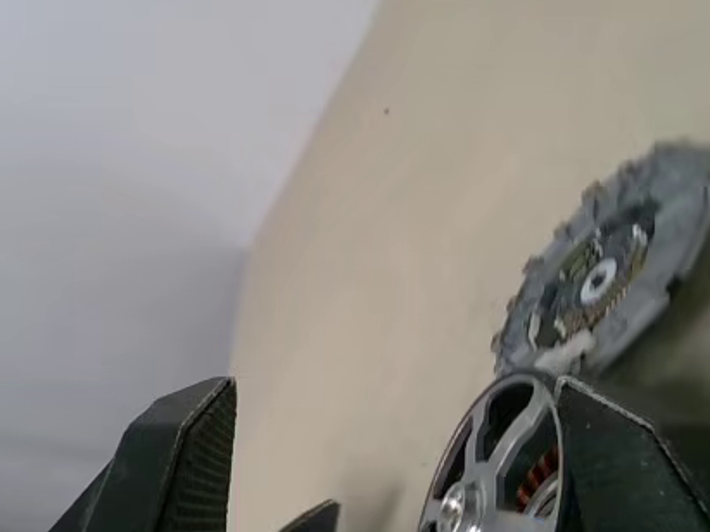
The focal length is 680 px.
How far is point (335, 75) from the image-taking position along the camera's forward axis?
69.5 cm

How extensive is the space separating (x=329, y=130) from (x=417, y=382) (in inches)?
14.87

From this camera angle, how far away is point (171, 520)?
0.065 m

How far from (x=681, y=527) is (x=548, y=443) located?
93 mm

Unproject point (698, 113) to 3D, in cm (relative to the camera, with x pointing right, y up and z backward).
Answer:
(9.6, 4.3, -20.0)

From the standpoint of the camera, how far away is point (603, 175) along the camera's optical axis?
23.3 cm

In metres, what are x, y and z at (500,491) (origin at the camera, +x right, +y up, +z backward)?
(0.034, -0.054, -0.159)

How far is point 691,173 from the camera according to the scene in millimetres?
176

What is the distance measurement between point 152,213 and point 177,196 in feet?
0.139

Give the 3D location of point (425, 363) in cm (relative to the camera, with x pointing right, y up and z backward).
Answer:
(3.2, -4.5, -31.2)

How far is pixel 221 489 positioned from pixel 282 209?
0.685 m

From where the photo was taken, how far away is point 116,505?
0.066 metres

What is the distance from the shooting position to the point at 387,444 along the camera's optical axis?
1.059ft

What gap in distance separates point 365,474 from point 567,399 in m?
0.249

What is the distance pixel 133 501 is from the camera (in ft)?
0.216

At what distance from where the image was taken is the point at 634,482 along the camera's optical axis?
0.259ft

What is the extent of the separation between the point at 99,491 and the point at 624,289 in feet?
0.483

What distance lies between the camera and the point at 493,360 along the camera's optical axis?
260 millimetres
